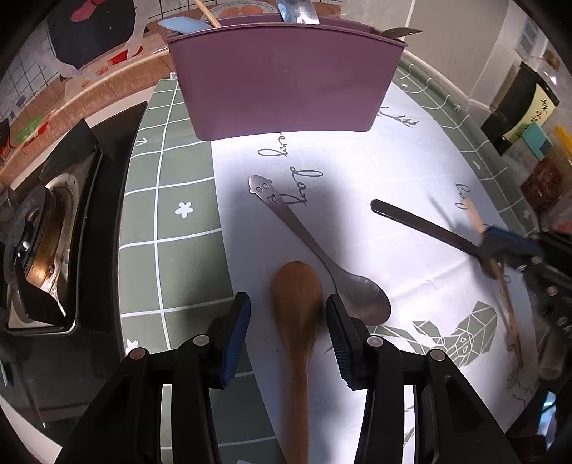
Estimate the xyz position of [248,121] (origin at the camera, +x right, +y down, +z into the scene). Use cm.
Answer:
(-3.3, -10.4, 17.0)

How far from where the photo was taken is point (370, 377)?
0.063 meters

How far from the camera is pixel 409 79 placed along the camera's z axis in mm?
274

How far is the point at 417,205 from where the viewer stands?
16.4cm

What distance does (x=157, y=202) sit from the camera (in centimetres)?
14.8

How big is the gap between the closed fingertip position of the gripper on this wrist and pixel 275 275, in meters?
0.016

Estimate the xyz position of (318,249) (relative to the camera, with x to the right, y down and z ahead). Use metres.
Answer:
(0.021, 0.005, 0.144)

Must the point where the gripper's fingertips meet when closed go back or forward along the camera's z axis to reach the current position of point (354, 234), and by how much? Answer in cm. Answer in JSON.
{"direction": "forward", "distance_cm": 1.9}

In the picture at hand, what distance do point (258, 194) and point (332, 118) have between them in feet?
0.341

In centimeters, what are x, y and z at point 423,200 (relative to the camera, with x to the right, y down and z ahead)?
(12.2, -3.6, 16.6)

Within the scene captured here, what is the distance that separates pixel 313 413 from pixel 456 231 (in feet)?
0.610

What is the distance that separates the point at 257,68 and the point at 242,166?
81 mm

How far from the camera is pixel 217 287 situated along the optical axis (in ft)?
0.425

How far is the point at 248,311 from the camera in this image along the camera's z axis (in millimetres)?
117

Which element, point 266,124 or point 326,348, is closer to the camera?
point 326,348

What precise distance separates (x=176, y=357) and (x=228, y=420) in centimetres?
7.2

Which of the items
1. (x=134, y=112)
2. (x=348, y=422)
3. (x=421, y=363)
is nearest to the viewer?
(x=421, y=363)

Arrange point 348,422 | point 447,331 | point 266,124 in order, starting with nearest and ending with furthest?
point 348,422 < point 447,331 < point 266,124

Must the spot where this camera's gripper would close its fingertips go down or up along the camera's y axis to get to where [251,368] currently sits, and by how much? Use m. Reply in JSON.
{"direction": "down", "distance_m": 0.039}

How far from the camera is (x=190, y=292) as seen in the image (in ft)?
0.413

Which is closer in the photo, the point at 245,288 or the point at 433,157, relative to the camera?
the point at 245,288

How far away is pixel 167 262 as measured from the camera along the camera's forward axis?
0.131 meters

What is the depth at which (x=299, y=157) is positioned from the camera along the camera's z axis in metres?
0.177

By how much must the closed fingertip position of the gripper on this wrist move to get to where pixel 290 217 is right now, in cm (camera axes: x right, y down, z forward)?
(0.3, -5.1, 2.2)

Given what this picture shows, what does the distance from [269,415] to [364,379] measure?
0.244ft

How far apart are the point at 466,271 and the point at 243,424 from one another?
202 mm

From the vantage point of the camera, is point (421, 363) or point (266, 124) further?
point (266, 124)
